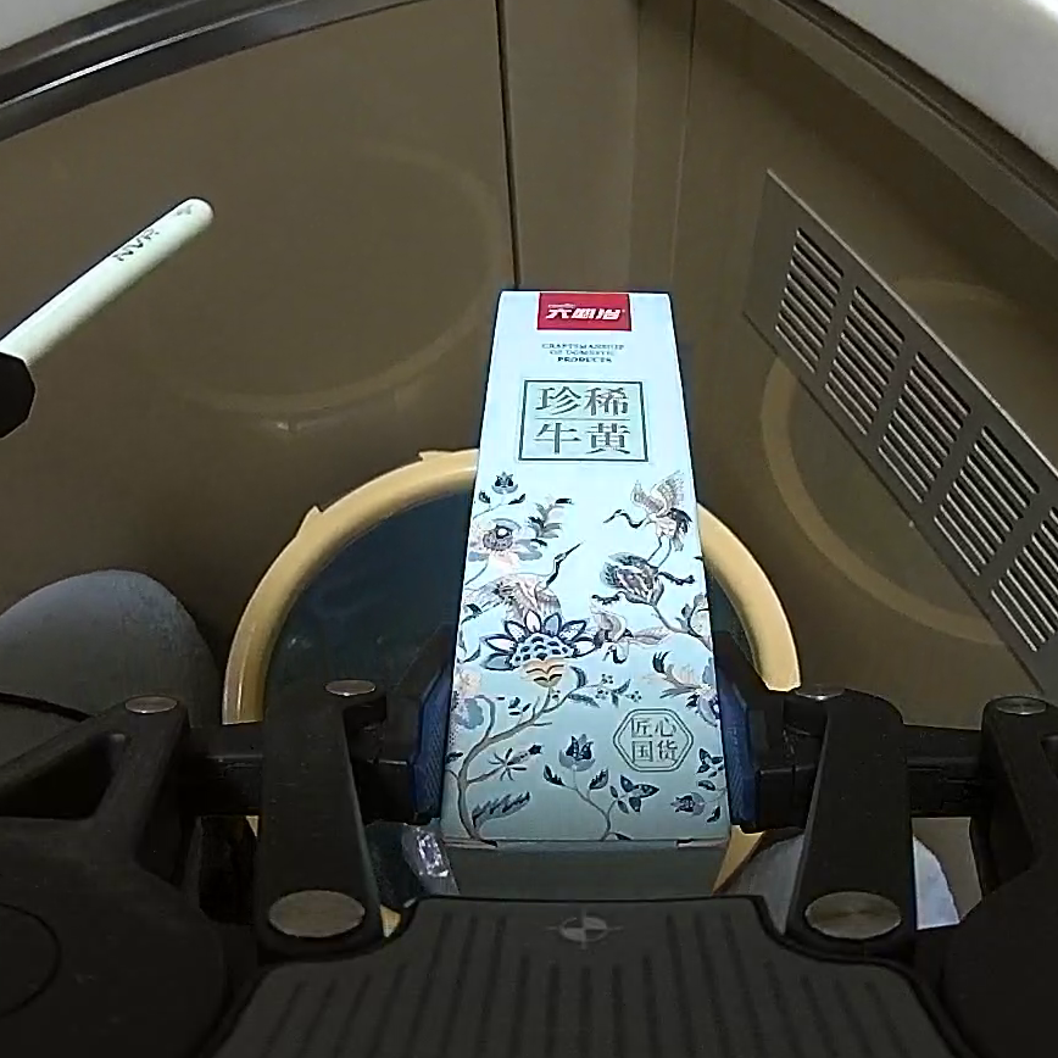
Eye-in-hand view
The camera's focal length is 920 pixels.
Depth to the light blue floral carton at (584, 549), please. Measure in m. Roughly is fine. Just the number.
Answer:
0.13
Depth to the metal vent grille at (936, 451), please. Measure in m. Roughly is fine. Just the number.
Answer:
0.32
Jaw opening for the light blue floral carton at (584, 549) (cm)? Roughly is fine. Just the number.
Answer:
3
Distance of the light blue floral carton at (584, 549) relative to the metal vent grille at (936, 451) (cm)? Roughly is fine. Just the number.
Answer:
23
